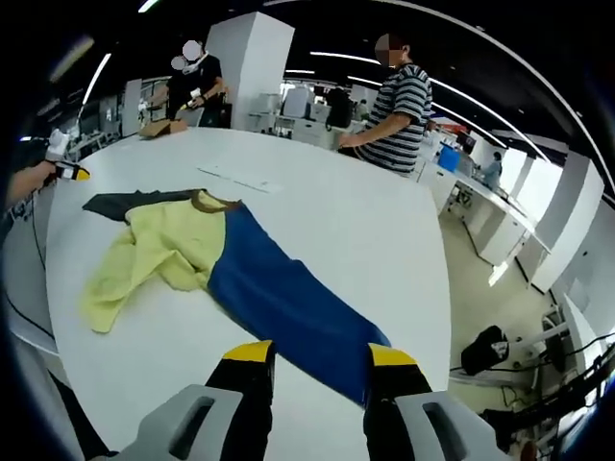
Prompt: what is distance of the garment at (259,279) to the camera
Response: About 10.5 inches.

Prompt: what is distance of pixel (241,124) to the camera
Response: About 99.3 inches.

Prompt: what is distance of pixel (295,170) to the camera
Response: About 24.3 inches.

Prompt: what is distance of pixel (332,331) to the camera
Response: About 9.1 inches.

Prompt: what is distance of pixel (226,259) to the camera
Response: About 10.7 inches.

